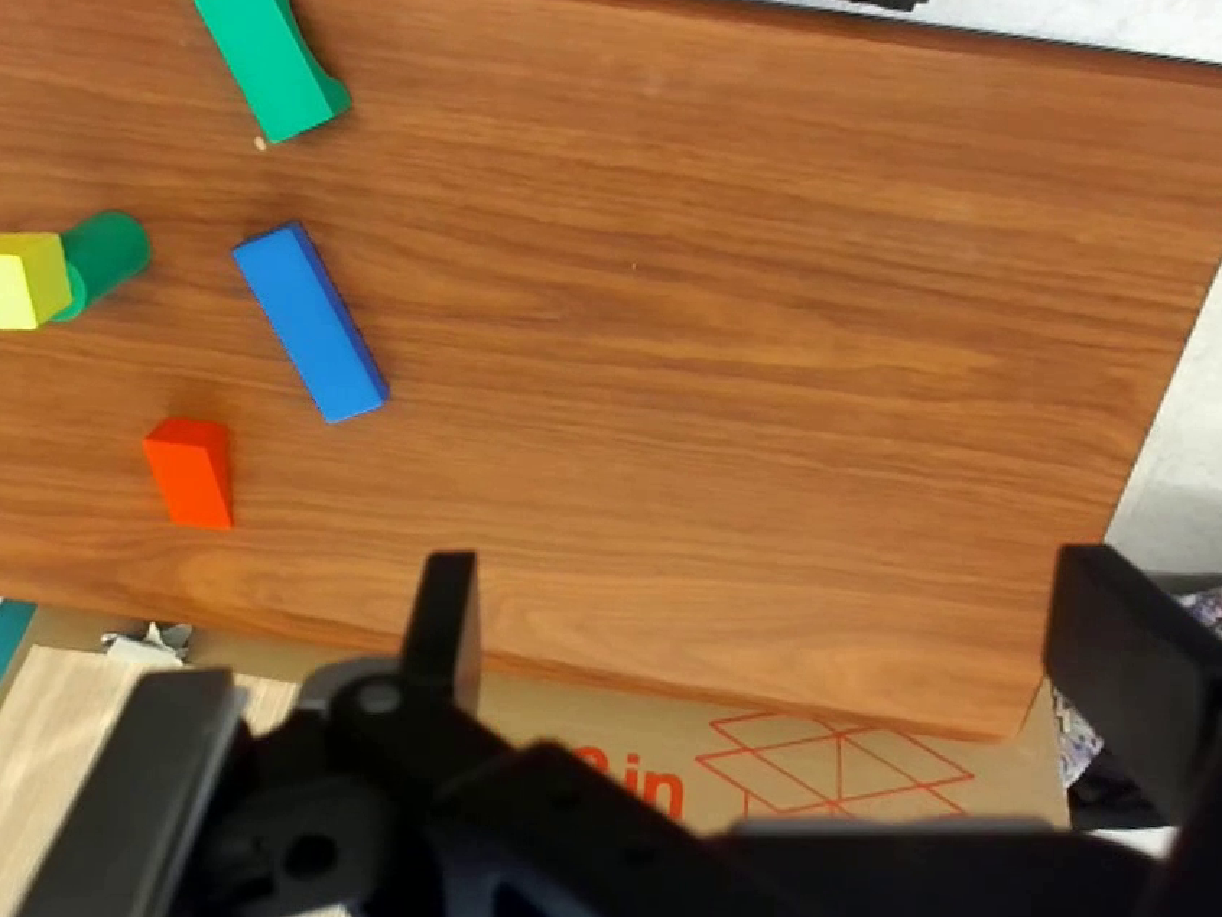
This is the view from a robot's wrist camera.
[request] Which half of the picture would contain the green block at pixel x=293, y=93, left or right, after a flip that keeps the left and right edges where they are?
[reply] Left.
[request] If fog creeps into the image from the bottom edge, which of the yellow cube at pixel x=10, y=288 or the green block at pixel x=293, y=93 is swallowed first?
[reply] The yellow cube.
[request] Would a gripper moving from the blue oblong block at pixel x=280, y=266 to the yellow cube at pixel x=10, y=288 need to go rightward in the frame?
[reply] No.
